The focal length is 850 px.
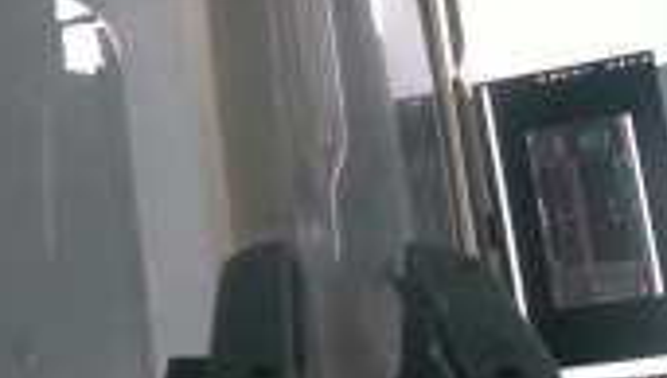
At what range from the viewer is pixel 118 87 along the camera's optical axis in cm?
30.2

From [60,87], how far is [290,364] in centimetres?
20.3

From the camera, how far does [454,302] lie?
9.0 centimetres

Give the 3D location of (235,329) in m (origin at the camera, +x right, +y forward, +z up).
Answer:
(-0.010, 0.084, -0.014)

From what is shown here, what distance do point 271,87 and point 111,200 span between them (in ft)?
0.644

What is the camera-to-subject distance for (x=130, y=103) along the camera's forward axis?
308 millimetres

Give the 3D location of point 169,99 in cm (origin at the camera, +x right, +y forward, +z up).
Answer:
(-6.8, 34.9, 3.7)

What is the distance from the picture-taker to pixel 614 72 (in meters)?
1.756

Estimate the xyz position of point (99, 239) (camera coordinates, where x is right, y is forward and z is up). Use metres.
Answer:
(-0.075, 0.267, -0.016)

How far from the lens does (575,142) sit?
175.3 centimetres

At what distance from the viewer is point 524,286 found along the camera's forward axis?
5.670ft

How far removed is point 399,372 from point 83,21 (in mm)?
225

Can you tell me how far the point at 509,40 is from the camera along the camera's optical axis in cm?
411.0

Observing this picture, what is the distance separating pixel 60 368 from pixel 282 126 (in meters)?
0.162

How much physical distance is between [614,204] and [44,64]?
159.8cm

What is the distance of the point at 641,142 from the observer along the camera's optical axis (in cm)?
172.3

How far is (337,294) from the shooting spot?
0.096 metres
